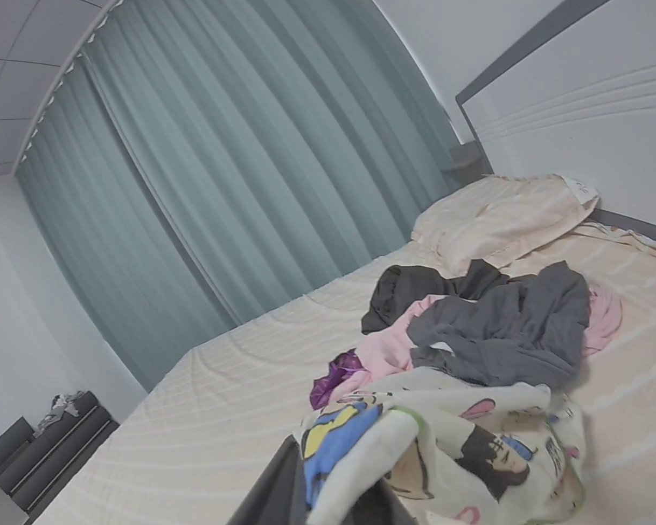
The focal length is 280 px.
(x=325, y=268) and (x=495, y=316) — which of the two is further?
(x=325, y=268)

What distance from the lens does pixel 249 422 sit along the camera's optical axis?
0.581 m

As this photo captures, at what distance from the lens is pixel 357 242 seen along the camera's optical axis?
5.140 ft

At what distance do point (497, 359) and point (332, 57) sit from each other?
160.4 cm

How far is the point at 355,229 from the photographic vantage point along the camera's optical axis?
5.082ft

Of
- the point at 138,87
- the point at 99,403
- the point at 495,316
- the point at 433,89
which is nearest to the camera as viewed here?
the point at 495,316

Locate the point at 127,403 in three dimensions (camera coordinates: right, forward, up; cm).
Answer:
(-196.6, 212.3, -134.8)

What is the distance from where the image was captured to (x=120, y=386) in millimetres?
2147

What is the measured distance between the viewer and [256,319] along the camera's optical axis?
1.435m

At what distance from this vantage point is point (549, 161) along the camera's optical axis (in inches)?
25.29

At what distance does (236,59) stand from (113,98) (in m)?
0.998

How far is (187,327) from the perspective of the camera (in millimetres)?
1941

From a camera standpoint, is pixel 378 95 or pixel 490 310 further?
pixel 378 95

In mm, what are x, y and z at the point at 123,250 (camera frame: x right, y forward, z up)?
(-1576, 1840, 123)

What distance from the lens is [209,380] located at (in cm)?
97.2

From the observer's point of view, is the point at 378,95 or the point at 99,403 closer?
the point at 378,95

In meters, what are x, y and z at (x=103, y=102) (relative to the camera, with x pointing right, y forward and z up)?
(-1.598, 1.520, 1.212)

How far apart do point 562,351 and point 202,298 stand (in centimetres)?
195.8

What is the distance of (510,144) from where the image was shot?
0.813 meters

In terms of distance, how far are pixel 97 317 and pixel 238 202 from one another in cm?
196.2

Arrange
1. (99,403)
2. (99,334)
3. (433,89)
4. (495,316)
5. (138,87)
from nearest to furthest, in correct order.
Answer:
(495,316) < (433,89) < (138,87) < (99,403) < (99,334)

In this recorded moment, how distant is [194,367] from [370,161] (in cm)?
140.8

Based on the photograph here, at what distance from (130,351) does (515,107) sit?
311.2cm
